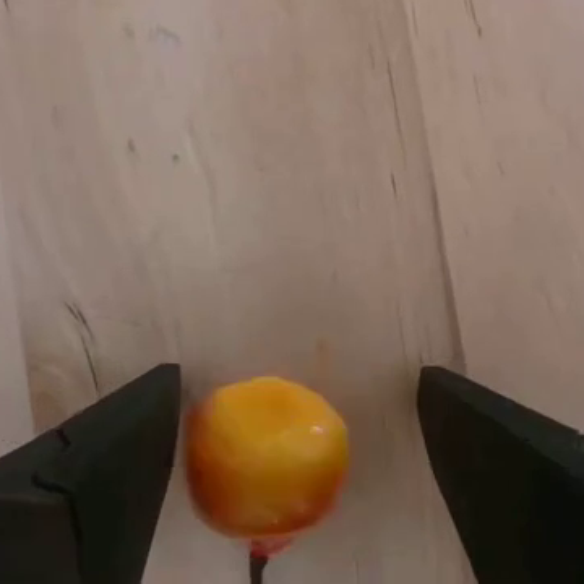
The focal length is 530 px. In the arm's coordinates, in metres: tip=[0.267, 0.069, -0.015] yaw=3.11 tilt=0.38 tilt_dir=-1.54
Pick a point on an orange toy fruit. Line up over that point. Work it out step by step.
Orange toy fruit: pixel (265, 455)
Where the gripper would land: (310, 384)
Gap right in the picture ≈ -0.010 m
Gap up in the picture ≈ -0.009 m
Picture right, in the arm's axes = (cos(yaw), sin(yaw)) = (cos(3.11), sin(3.11)) = (-1.000, 0.032)
Picture up, in the arm's axes = (-sin(yaw), cos(yaw)) = (-0.032, -1.000)
Move = gap right × picture right + gap up × picture up = -0.010 × (-1.000, 0.032) + (-0.009) × (-0.032, -1.000) = (0.010, 0.009) m
Goal = tip + move = (0.267, 0.069) + (0.010, 0.009) = (0.277, 0.078) m
Length of the move = √(0.010² + 0.009²) = 0.013 m
Lined up already (within 0.02 m)? 0.013 < 0.02, so yes
